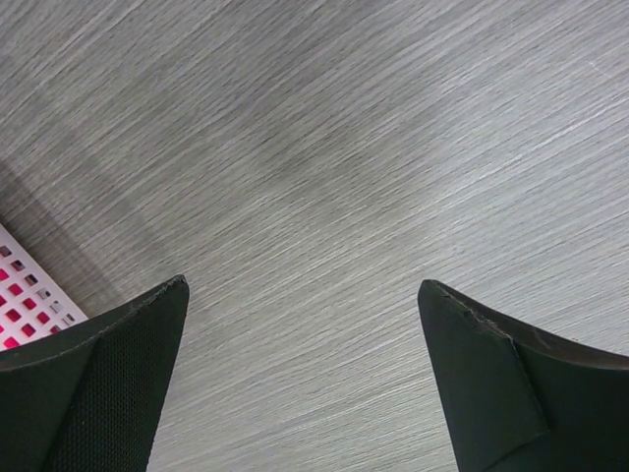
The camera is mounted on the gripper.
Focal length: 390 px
The distance from the camera to point (x=196, y=122) is 20cm.
The z-distance from the camera to point (x=493, y=406) is 9cm.
Point (x=135, y=426) lies at roughly 10cm from the camera.
Of point (x=122, y=445) and point (x=291, y=268), the camera is closer to point (x=122, y=445).
Given point (x=395, y=282) and point (x=214, y=44), the farther one from the lens is point (x=395, y=282).
The distance of point (x=493, y=406) from point (x=122, y=445) is about 9cm.
